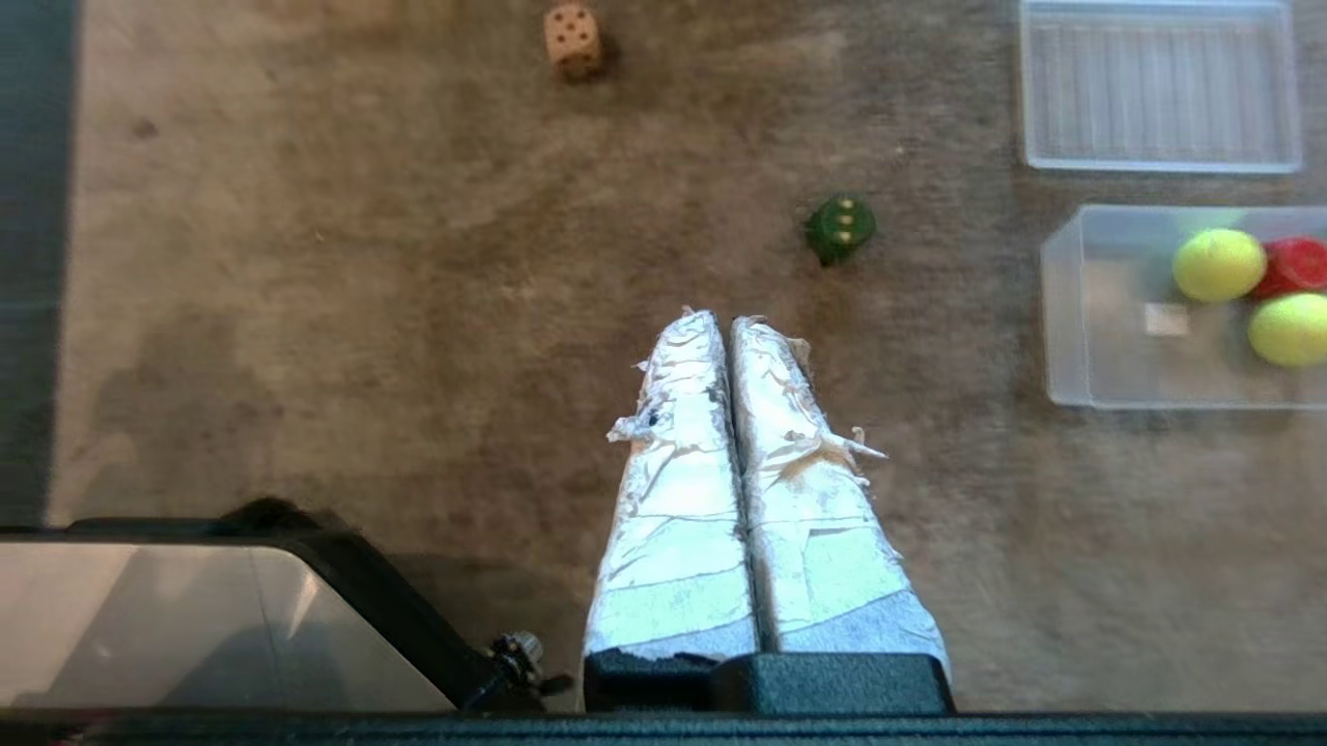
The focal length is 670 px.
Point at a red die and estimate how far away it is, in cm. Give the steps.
Pixel: (1295, 263)
Endpoints: (1289, 237), (1289, 292)
Apparent size = 292 - 237 = 55 px
Actual size ≈ 5.2 cm
Depth = focal length · actual size / apparent size = 670 · 5.2 / 55 = 63.3 cm
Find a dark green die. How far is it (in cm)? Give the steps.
Pixel: (840, 228)
Endpoints: (809, 248), (868, 205)
Apparent size = √((868 - 809)² + (248 - 205)²) = 73 px
Actual size ≈ 6.5 cm
Depth = focal length · actual size / apparent size = 670 · 6.5 / 73 = 59.7 cm
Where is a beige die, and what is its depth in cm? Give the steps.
Pixel: (572, 40)
Endpoints: (547, 46), (599, 35)
Apparent size = √((599 - 547)² + (46 - 35)²) = 53 px
Actual size ≈ 5.1 cm
Depth = focal length · actual size / apparent size = 670 · 5.1 / 53 = 64.5 cm
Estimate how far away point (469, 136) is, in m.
0.68
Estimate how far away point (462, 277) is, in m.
0.67
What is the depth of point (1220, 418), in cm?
65.0
